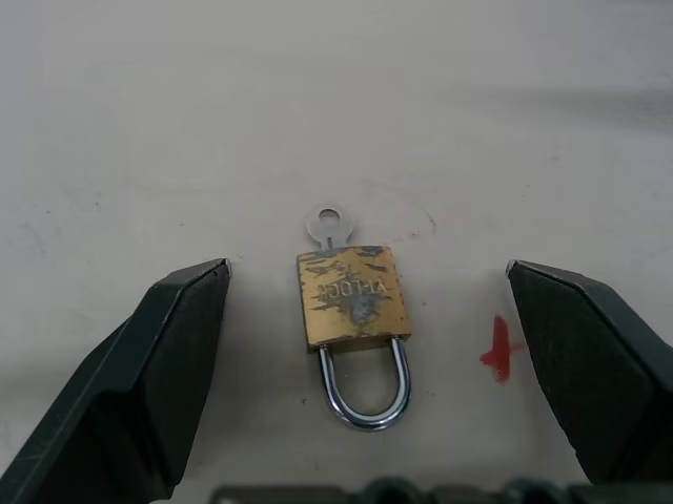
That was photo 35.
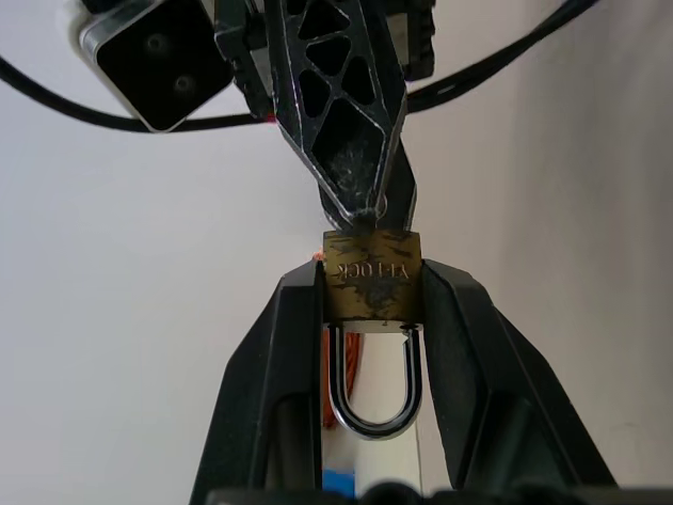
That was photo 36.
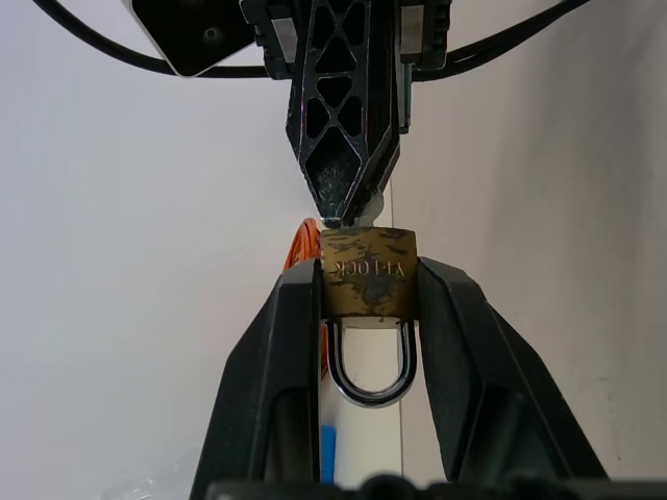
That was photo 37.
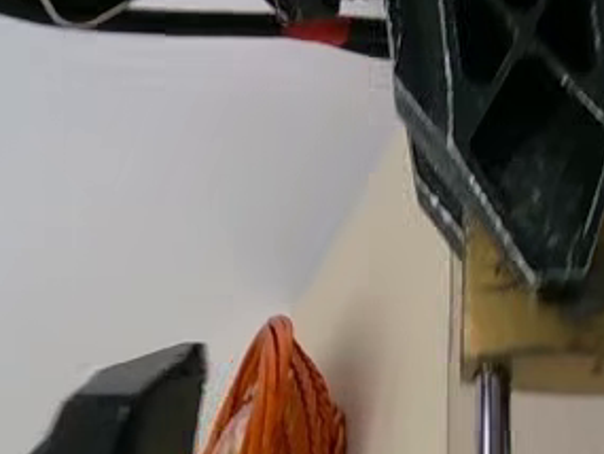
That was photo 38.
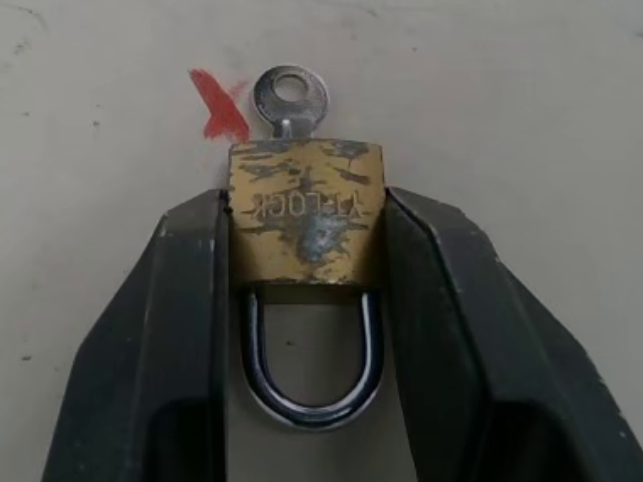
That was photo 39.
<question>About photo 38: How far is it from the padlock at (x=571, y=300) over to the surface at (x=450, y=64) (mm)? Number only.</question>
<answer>28</answer>
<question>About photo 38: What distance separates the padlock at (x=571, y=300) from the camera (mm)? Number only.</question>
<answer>85</answer>
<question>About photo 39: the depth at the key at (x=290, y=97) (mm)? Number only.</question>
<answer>114</answer>
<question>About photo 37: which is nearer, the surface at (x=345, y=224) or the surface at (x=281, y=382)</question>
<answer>surface at (x=281, y=382)</answer>
